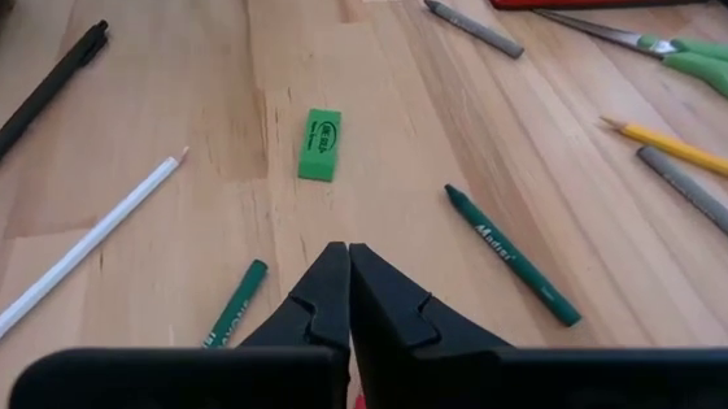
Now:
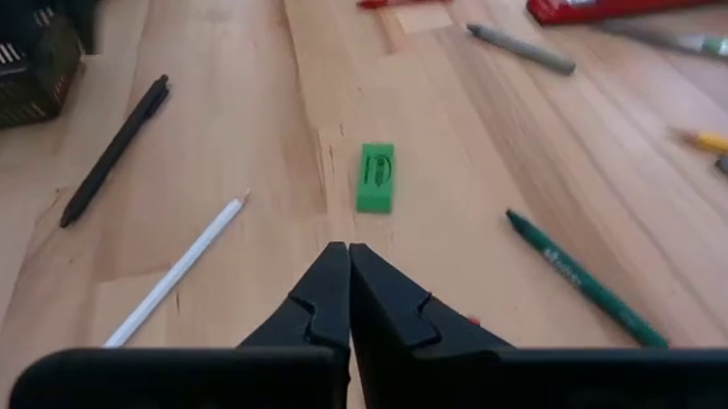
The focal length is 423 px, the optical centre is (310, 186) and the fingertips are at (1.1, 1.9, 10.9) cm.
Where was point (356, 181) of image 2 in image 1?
[299, 147]
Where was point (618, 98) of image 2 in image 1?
[559, 84]
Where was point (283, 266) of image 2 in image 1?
[217, 228]
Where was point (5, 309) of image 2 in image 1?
out of view
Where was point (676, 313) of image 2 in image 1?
[589, 289]
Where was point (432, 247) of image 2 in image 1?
[371, 216]
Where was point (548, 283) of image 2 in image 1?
[478, 257]
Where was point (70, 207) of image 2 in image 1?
out of view
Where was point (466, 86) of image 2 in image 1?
[418, 60]
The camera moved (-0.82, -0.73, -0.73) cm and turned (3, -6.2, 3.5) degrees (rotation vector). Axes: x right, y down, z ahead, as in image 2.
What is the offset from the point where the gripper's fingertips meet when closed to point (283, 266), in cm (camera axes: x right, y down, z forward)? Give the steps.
Same point in image 1: (217, 228)
Lens distortion: small
With the camera's turn undone = (217, 228) rotated by (-3, 6.2, -3.5) degrees = (267, 254)
Parallax in x = 267 − 283 = -16 px
Pixels from centre = 267 − 310 = -43 px
Depth = (focal length × move right − pixels from centre × move ahead) ÷ parallax = (423 × (-0.82) − (-43) × (-0.73)) ÷ (-16) = (-346.86 − 31.39) ÷ (-16) = -378.25 ÷ (-16) = 23.6 cm
Right of the camera = (x − centre x) × depth ÷ focal length = (283 − 310) × 23.6 ÷ 423 = -1.5 cm
Down from the camera = (y − centre y) × depth ÷ focal length = (266 − 186) × 23.6 ÷ 423 = 4.5 cm
From the fingertips = (right, down, depth) − fingertips = (-1.5, 4.5, 23.6) − (1.1, 1.9, 10.9) = (-2.6, 2.6, 12.7) cm
Between the fingers? no
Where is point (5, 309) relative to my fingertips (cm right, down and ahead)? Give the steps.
Same point in image 1: out of view, so can't triangulate
Depth by eye ≈ 23.2 cm
Right of the camera ≈ -16.9 cm
Down from the camera ≈ 6.9 cm
From the fingertips = (right, down, depth) − fingertips = (-16.9, 6.9, 23.2) − (1.1, 1.9, 10.9) = (-18.0, 5.0, 12.3) cm
Between the fingers? no
